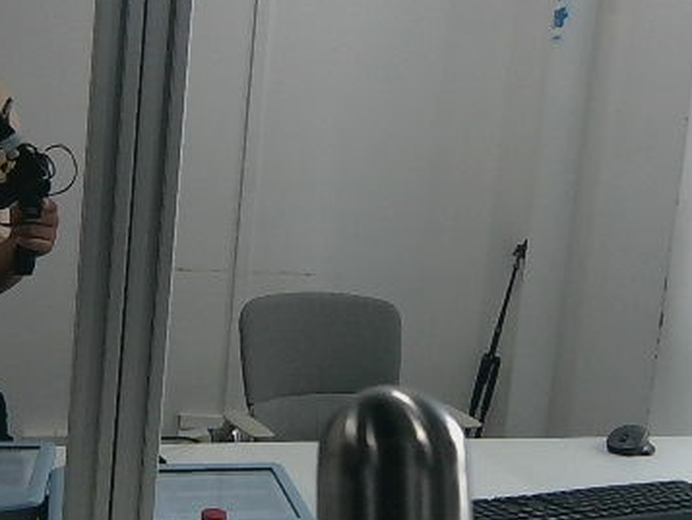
Prompt: distance camera point (x=285, y=418)
I need it in m.
Response: 2.12 m, roughly.

Prompt: distance camera point (x=402, y=123)
I need it in m.
Response: 2.81 m, roughly.

Prompt: distance camera point (x=537, y=398)
I need it in m.
Response: 2.70 m, roughly.

Prompt: distance camera point (x=475, y=227)
I need it in m.
Response: 2.94 m, roughly.

Prompt: distance camera point (x=330, y=179)
I need it in m.
Response: 2.75 m, roughly.

